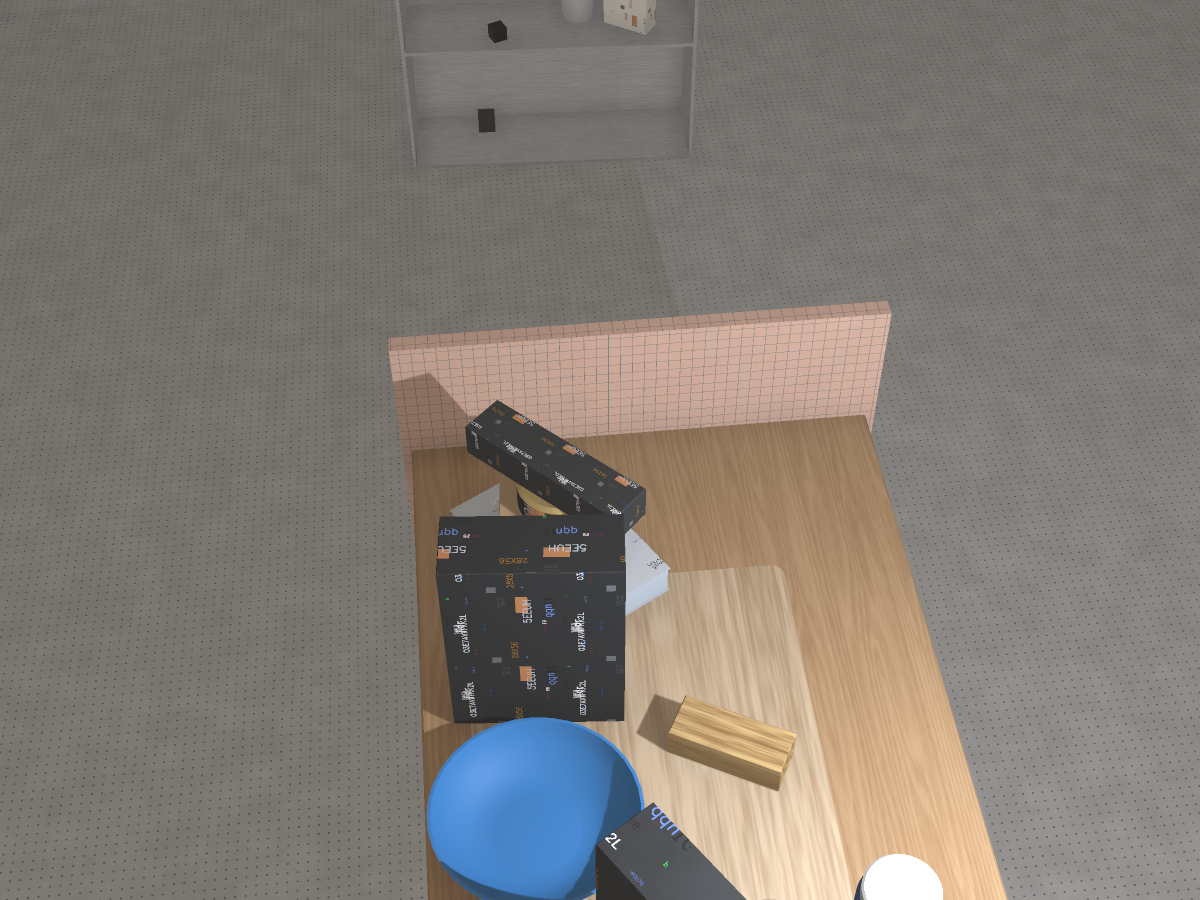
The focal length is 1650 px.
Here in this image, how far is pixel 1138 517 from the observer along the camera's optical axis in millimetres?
2700

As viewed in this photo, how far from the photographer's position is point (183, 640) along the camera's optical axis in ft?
8.34

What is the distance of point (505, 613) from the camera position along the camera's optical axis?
143.6 cm

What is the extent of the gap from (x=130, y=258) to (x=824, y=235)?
133.2 centimetres

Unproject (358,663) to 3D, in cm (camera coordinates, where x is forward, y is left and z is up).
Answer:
(251.1, 36.8, -32.5)

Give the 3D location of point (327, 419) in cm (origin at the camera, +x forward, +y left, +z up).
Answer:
(285.8, 47.3, 5.3)

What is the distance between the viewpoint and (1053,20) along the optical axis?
144.81 inches

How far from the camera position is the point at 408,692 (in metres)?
2.48

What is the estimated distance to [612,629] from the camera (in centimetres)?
145.6

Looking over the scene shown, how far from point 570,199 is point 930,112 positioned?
0.80 m

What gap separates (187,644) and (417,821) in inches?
19.15

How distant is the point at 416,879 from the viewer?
2.27m

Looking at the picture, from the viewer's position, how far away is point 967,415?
2.86 m

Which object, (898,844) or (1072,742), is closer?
(898,844)

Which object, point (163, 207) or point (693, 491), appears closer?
point (693, 491)

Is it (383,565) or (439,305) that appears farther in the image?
(439,305)

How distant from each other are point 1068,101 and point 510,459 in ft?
7.53
